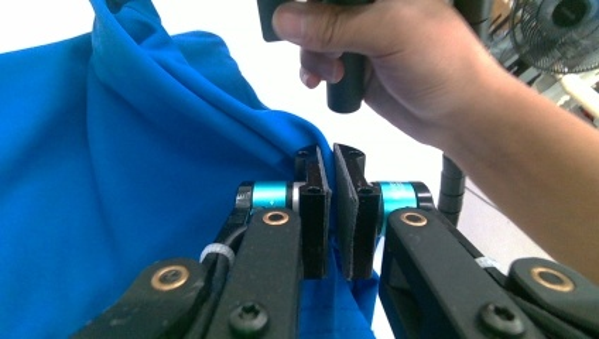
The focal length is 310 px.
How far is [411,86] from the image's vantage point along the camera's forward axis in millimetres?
144

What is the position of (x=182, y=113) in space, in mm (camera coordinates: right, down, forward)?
(-54, -26, 142)

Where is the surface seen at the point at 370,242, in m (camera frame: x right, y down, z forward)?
(0.020, 0.021, 0.085)

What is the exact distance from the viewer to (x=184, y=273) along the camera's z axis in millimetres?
60

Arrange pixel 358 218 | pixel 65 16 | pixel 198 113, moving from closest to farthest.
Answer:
pixel 358 218 → pixel 198 113 → pixel 65 16

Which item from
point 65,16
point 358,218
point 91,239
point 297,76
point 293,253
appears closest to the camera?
point 293,253

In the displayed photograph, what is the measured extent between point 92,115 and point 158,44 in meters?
0.053

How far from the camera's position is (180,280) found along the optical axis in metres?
0.058

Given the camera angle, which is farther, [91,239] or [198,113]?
[198,113]

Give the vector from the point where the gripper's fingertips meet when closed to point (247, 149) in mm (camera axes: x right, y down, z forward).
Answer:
(-34, -16, 32)

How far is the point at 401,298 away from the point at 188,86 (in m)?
0.127

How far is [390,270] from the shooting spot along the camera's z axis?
7.7 cm

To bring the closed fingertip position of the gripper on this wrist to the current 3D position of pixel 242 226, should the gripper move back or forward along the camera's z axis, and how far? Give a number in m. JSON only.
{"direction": "back", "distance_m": 0.033}

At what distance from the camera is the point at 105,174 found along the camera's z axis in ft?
0.446

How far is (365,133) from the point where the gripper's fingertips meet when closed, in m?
0.196

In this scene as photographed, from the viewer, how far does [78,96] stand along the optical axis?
6.30 inches

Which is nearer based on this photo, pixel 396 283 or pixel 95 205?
pixel 396 283

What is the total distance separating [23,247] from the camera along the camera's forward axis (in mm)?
114

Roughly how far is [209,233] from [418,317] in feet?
0.333

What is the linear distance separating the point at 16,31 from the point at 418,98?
0.726 feet

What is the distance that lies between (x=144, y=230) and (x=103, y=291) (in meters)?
0.028

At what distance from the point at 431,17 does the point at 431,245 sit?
10.7cm

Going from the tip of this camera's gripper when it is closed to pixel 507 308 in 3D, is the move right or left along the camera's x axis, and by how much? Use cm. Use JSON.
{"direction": "right", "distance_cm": 2.3}

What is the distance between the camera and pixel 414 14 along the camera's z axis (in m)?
0.127

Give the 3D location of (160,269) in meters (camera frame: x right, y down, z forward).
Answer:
(-0.027, 0.020, 0.061)

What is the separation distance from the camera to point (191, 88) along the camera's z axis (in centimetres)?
14.5
